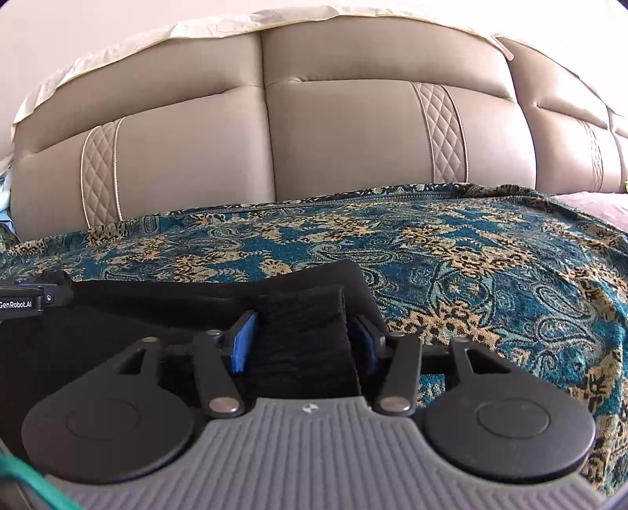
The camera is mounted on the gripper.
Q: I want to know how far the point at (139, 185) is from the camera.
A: Somewhere near 17.6 inches.
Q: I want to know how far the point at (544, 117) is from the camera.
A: Somewhere near 21.7 inches.
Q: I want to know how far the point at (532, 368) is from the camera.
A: Somewhere near 5.1 inches.
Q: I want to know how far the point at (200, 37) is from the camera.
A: Somewhere near 17.6 inches.
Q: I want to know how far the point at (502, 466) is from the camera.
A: Somewhere near 1.3 inches.
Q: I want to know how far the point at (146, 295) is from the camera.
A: Somewhere near 6.7 inches.
